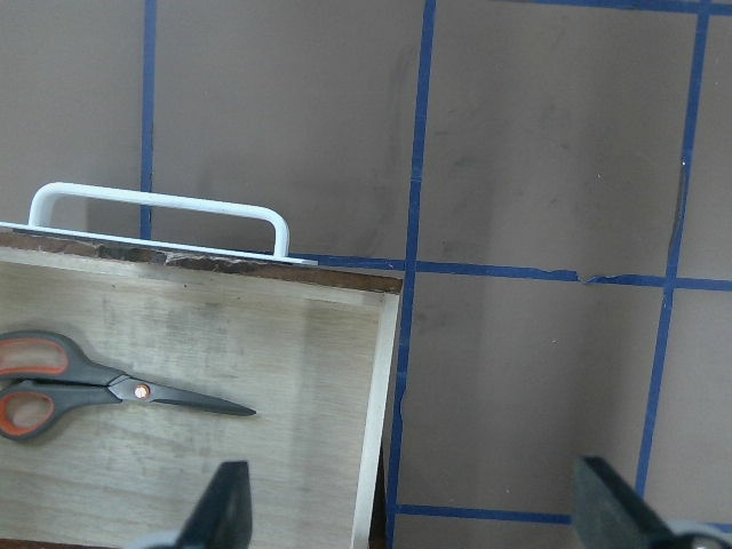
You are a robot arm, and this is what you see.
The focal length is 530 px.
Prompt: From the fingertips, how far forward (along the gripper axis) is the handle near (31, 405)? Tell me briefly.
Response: About 209 mm along the axis.

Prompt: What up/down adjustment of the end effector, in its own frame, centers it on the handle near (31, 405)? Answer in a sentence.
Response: It's 56 mm down in the gripper's frame.

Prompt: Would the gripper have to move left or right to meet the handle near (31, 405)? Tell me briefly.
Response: My answer: left.

